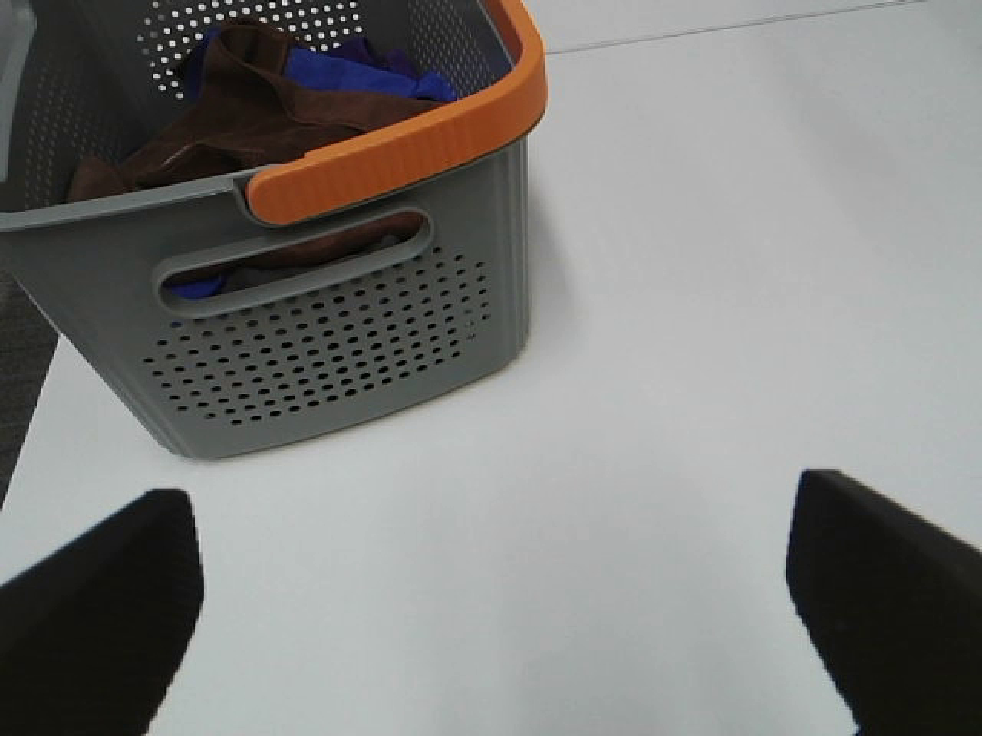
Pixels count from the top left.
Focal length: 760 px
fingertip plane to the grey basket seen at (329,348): 25 cm
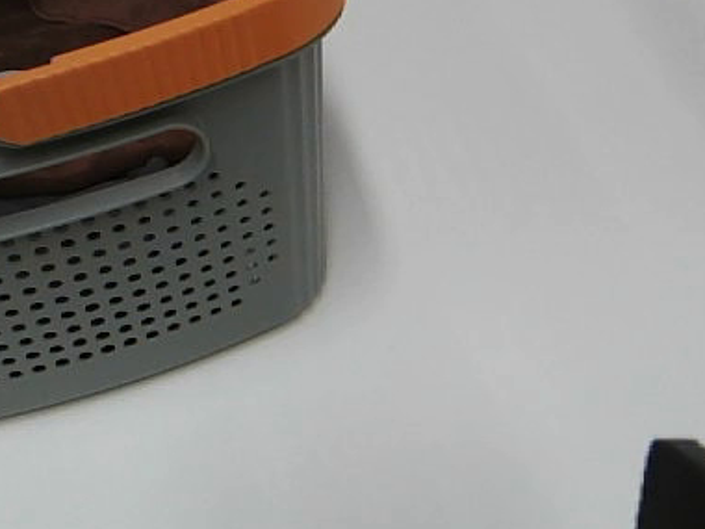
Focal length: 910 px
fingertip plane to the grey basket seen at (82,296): 25 cm
